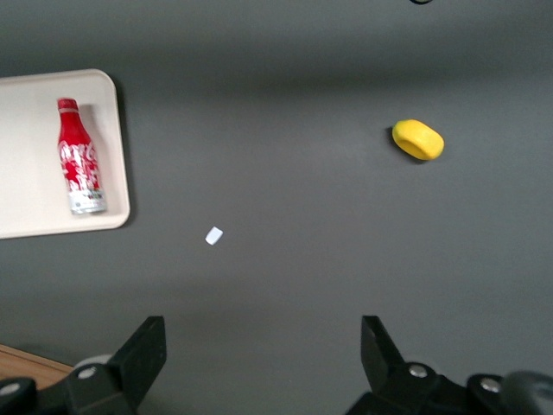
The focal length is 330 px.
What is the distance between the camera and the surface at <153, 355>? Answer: 128 millimetres, roughly.
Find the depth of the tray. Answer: 574 millimetres.
